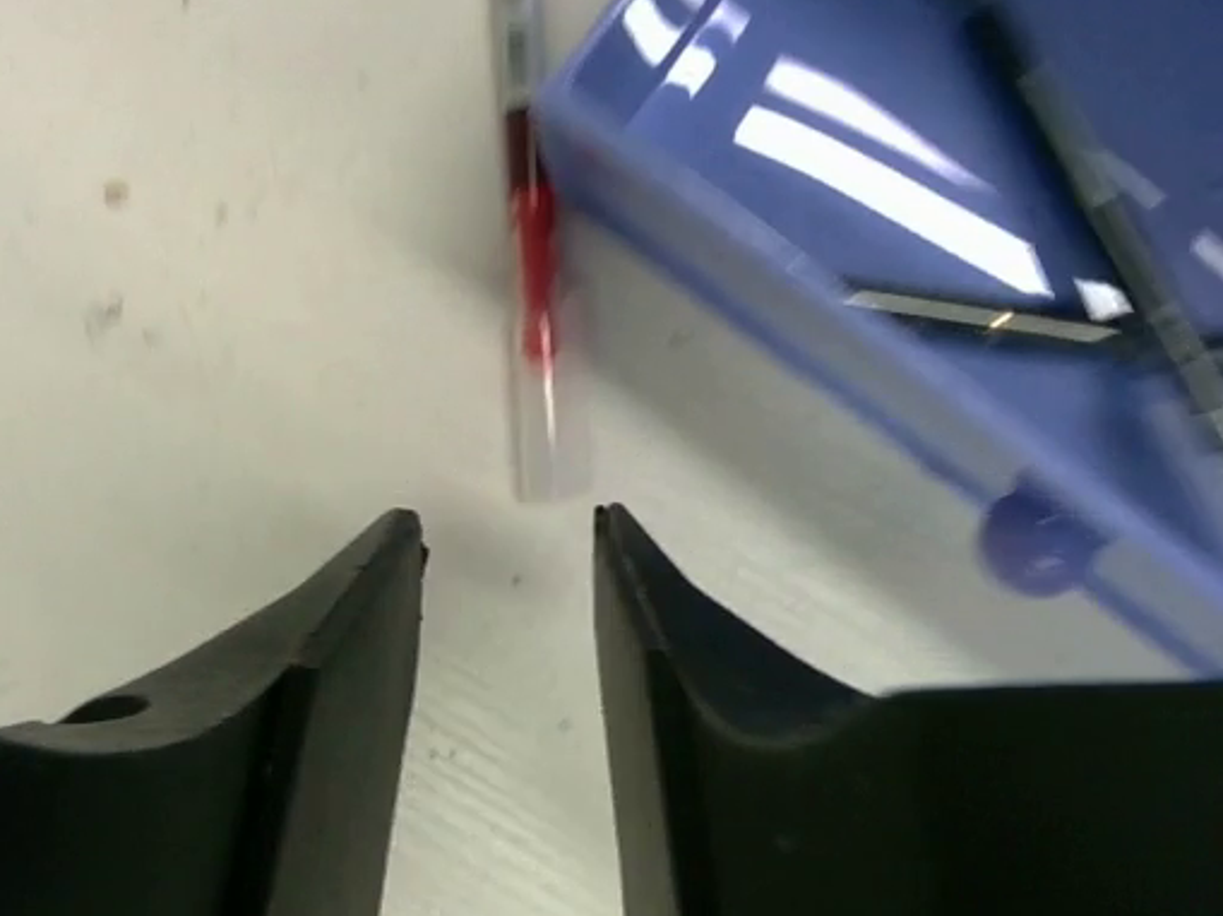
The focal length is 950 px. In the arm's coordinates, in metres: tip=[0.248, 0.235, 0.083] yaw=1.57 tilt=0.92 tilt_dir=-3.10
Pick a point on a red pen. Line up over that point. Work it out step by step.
Red pen: pixel (549, 460)
Where the gripper would land: (531, 505)
Offset right in the image ≈ 0.004 m
Offset up in the image ≈ 0.009 m
Image right, in the arm's axes = (cos(yaw), sin(yaw)) = (cos(1.57), sin(1.57)) = (0.001, 1.000)
Image up, in the arm's axes = (-sin(yaw), cos(yaw)) = (-1.000, 0.001)
Move = offset right * image right + offset up * image up = 0.004 * (0.001, 1.000) + 0.009 * (-1.000, 0.001) = (-0.009, 0.004) m
New position = tip + move = (0.248, 0.235) + (-0.009, 0.004) = (0.239, 0.239) m
Distance to move = sqrt((-0.009)^2 + 0.004^2) = 0.010 m
Already lined up (within 0.02 m)? 0.010 < 0.02, so yes
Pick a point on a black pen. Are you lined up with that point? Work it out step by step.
Black pen: pixel (1056, 135)
Where the gripper would land: (531, 505)
Offset right in the image ≈ 0.111 m
Offset up in the image ≈ 0.076 m
Image right, in the arm's axes = (cos(yaw), sin(yaw)) = (cos(1.57), sin(1.57)) = (0.001, 1.000)
Image up, in the arm's axes = (-sin(yaw), cos(yaw)) = (-1.000, 0.001)
Move = offset right * image right + offset up * image up = 0.111 * (0.001, 1.000) + 0.076 * (-1.000, 0.001) = (-0.076, 0.111) m
New position = tip + move = (0.248, 0.235) + (-0.076, 0.111) = (0.172, 0.346) m
Distance to move = sqrt((-0.076)^2 + 0.111^2) = 0.135 m
Lined up (within 0.02 m)? 0.135 >= 0.02, so no
